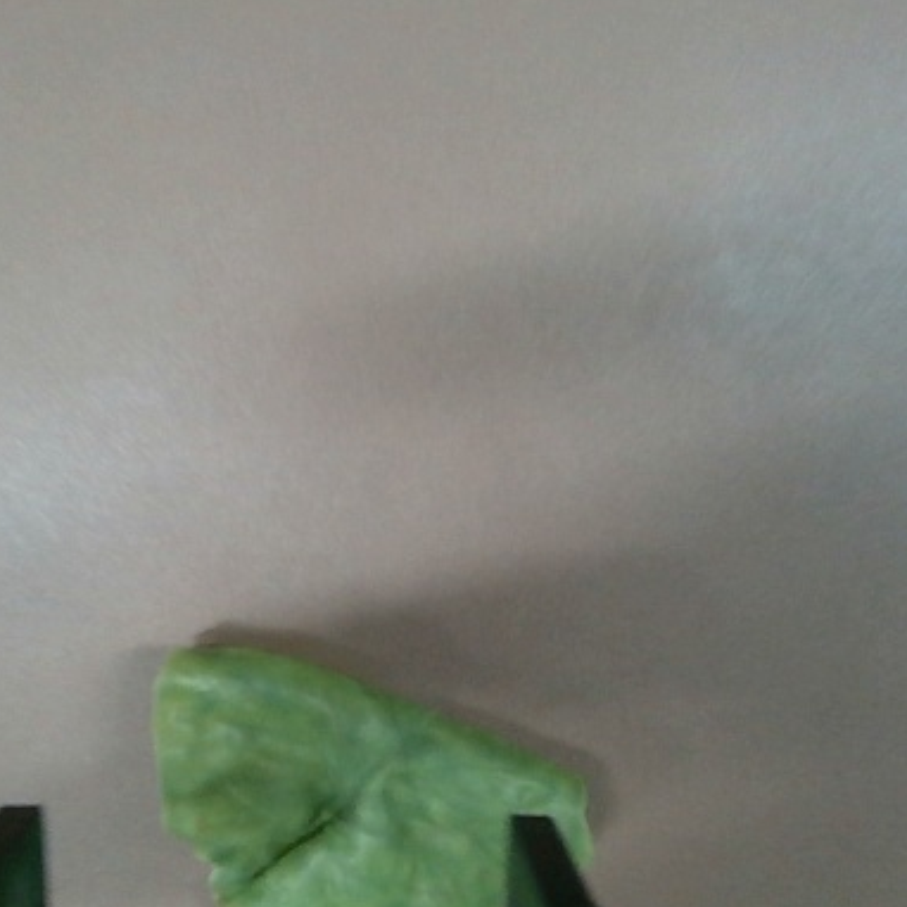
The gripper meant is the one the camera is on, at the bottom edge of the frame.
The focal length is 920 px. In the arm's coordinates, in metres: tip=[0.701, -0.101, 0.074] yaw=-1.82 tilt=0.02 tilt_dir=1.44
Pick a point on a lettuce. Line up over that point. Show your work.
Lettuce: pixel (362, 851)
Where the gripper would land: (296, 768)
Offset right in the image ≈ 0.015 m
Offset up in the image ≈ -0.022 m
Image right, in the arm's axes = (cos(yaw), sin(yaw)) = (cos(-1.82), sin(-1.82)) = (-0.247, -0.969)
Image up, in the arm's axes = (-sin(yaw), cos(yaw)) = (0.969, -0.247)
Move = offset right * image right + offset up * image up = 0.015 * (-0.247, -0.969) + (-0.022) * (0.969, -0.247) = (-0.025, -0.009) m
New position = tip + move = (0.701, -0.101) + (-0.025, -0.009) = (0.676, -0.110) m
Distance to move = sqrt((-0.025)^2 + (-0.009)^2) = 0.027 m
Already lined up (within 0.02 m)? 0.027 >= 0.02, so no
